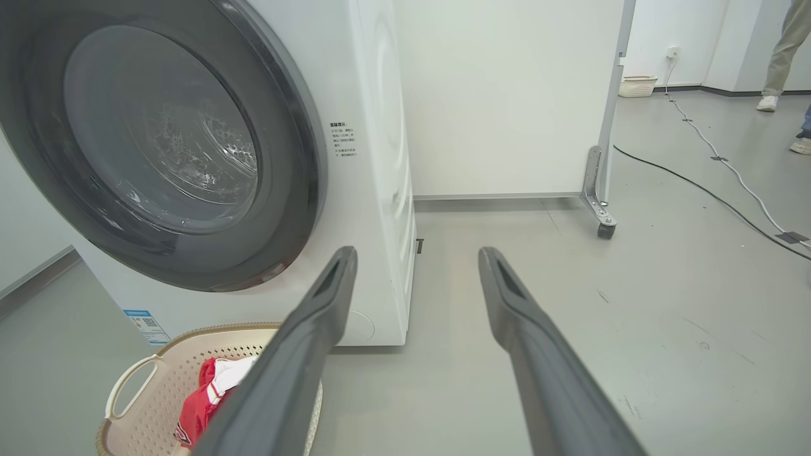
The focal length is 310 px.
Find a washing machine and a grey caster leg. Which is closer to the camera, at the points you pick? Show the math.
Washing machine: at (201, 114), depth: about 42.0 cm
Grey caster leg: at (595, 204), depth: about 92.6 cm
Comparison: 42.0 < 92.6
Closer to the camera: washing machine
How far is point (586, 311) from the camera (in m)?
0.661
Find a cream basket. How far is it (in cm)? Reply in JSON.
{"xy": [136, 431], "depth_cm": 43.1}
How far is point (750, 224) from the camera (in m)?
0.857
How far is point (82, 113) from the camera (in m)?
0.422
